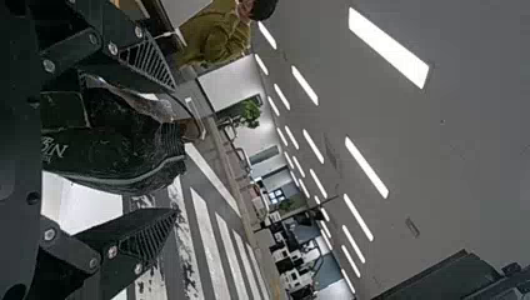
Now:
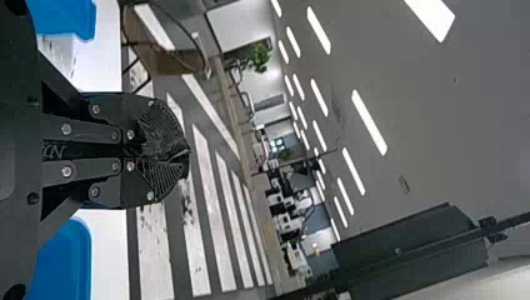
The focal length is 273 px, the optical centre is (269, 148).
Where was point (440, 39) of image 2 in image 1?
[420, 86]
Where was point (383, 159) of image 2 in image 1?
[386, 202]
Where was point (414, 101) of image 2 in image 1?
[407, 144]
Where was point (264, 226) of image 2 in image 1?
[272, 287]
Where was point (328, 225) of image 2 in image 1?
[339, 277]
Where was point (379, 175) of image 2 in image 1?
[385, 219]
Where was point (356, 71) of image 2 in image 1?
[346, 119]
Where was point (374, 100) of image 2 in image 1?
[367, 145]
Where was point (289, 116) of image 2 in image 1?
[285, 166]
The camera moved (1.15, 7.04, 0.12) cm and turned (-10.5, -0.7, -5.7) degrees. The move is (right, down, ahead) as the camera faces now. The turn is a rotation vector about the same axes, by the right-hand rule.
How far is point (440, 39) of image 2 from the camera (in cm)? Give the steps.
Match in image 1: (420, 86)
Lens distortion: small
Corrected for the turn = (420, 86) rotated by (10.5, 0.7, 5.7) degrees = (441, 47)
Parallax in y = 47 − 39 = 8 px, too small to triangulate
Depth by eye ≈ 238.6 cm
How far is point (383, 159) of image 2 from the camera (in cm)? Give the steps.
Match in image 1: (386, 202)
Lens distortion: small
Corrected for the turn = (386, 202) rotated by (10.5, 0.7, 5.7) degrees = (384, 163)
Parallax in y = 163 − 159 = 4 px, too small to triangulate
Depth by eye ≈ 460.7 cm
